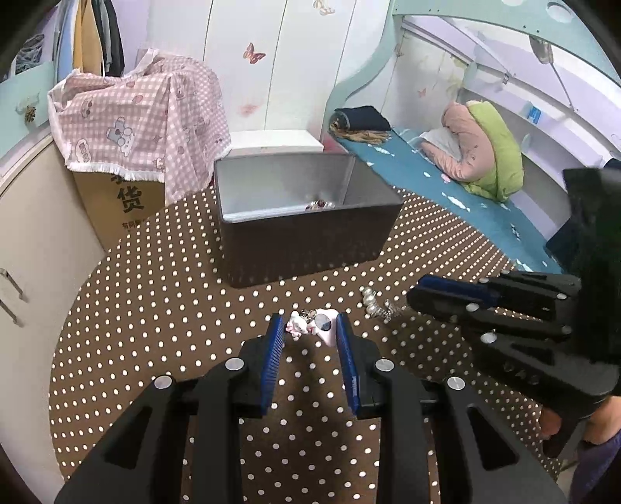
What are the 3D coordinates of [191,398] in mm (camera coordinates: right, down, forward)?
(-40, 45, 62)

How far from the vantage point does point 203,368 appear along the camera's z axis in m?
0.137

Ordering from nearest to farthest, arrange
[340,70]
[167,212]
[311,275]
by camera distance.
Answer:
[311,275]
[167,212]
[340,70]

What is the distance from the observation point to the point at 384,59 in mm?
1103

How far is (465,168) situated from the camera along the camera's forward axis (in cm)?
111.0

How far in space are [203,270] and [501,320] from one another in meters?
0.215

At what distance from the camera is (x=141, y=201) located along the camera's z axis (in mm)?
671

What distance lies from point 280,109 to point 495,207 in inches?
57.19

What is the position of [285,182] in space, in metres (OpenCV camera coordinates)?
(-0.027, -0.080, 0.236)

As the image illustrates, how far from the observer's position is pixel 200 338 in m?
0.151

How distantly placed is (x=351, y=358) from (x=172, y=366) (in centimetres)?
12.5

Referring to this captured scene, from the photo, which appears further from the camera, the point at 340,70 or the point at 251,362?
the point at 340,70

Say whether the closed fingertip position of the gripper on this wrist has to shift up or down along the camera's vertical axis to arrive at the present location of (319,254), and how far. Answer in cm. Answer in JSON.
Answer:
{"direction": "up", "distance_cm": 4.0}

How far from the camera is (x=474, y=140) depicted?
1029mm

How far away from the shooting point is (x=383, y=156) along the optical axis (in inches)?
47.01

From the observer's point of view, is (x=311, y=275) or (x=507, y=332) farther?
(x=311, y=275)

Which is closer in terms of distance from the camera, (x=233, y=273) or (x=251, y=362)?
(x=251, y=362)

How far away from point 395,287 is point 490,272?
0.538 ft

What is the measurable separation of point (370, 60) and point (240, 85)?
0.826 metres

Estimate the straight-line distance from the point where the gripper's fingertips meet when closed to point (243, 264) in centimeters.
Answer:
6.8

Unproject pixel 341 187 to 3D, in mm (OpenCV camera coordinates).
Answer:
(34, -84, 265)

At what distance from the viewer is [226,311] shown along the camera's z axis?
0.557 ft

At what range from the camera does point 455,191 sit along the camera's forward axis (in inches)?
43.75

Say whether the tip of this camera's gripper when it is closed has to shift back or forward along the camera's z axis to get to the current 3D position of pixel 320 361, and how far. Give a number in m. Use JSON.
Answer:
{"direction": "forward", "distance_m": 0.025}

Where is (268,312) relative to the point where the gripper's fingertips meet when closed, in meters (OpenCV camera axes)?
(-0.032, 0.004, 0.045)

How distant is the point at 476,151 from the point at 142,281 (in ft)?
5.023

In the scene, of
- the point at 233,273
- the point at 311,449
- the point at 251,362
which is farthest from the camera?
the point at 233,273
